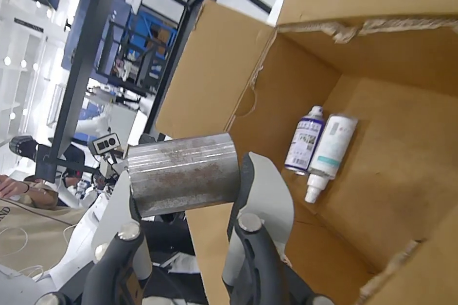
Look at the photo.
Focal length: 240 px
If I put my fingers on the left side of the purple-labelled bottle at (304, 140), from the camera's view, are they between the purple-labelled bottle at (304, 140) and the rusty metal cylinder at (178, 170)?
yes
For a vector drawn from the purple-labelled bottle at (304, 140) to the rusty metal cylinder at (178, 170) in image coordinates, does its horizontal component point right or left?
left
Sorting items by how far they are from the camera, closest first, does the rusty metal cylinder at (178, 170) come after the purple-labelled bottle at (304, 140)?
no
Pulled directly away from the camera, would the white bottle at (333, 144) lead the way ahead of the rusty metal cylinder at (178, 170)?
yes
